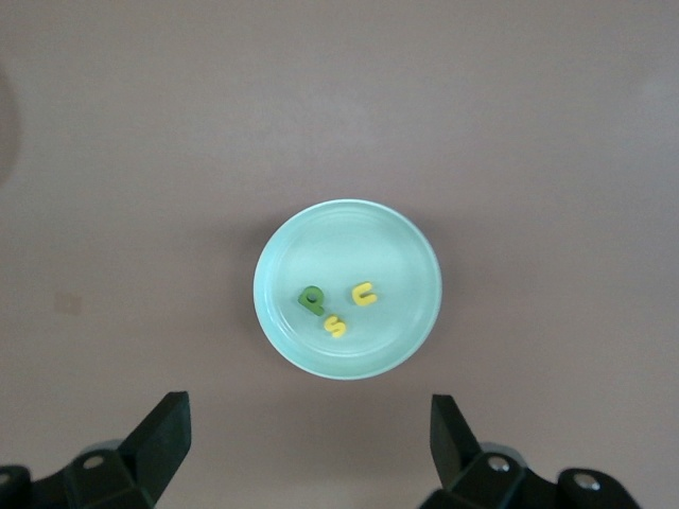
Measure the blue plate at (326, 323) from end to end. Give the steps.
Actual size ≈ 19.9 cm
Edges: (254, 289), (440, 289)
Size in pixels = 440 - 254 = 186 px
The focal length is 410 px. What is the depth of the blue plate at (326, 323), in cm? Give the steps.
Distance = focal length × actual size / size in pixels = 410 × 19.9 / 186 = 43.9 cm
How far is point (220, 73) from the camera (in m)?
0.417
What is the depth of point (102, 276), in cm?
45.6
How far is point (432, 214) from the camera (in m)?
0.450
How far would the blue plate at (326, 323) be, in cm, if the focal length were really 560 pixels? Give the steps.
Distance = focal length × actual size / size in pixels = 560 × 19.9 / 186 = 59.9 cm
